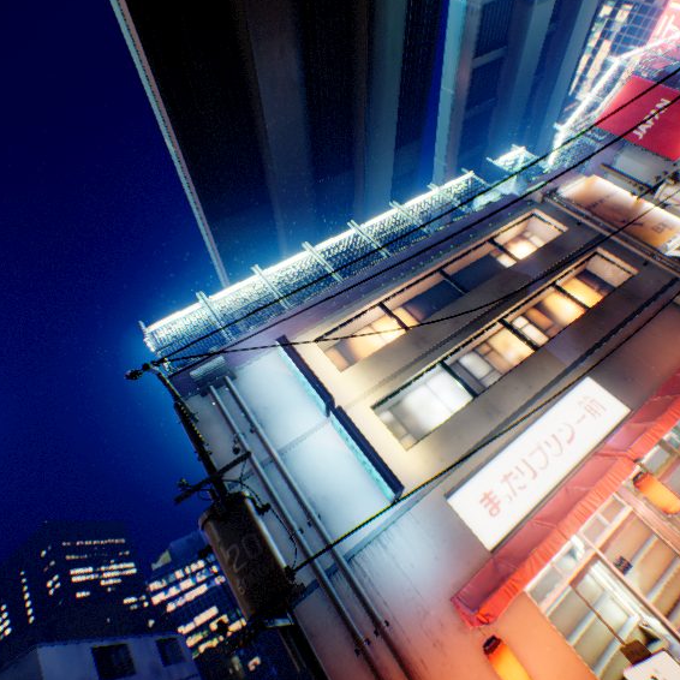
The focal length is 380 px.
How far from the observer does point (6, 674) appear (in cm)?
1579

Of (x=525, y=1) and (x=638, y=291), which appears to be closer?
(x=638, y=291)

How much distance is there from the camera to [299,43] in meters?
18.5

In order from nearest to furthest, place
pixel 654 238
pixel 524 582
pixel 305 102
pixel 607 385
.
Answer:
1. pixel 524 582
2. pixel 607 385
3. pixel 654 238
4. pixel 305 102

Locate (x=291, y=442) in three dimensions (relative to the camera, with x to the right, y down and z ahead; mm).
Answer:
(-1289, 2748, 10373)

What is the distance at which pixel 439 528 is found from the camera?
9038mm

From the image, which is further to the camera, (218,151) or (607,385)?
(218,151)

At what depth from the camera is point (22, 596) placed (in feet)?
204

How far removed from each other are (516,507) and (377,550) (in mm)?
3627

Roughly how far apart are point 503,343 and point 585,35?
3467 centimetres

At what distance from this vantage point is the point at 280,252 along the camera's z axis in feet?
94.9

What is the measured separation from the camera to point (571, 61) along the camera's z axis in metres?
29.7

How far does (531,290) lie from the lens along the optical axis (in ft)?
43.6

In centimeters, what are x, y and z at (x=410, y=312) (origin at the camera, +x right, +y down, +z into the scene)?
(262, -101, 1416)

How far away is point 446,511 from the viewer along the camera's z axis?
9246 millimetres

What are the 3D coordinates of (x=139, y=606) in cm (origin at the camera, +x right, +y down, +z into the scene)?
(-3178, 4240, 6284)

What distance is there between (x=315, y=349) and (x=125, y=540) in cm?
7563

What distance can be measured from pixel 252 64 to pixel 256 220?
908 cm

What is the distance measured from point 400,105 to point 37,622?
277ft

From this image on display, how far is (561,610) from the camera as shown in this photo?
9530 mm

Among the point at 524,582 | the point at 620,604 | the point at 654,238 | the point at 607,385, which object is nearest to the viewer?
the point at 524,582

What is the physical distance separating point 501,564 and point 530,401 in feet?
14.9
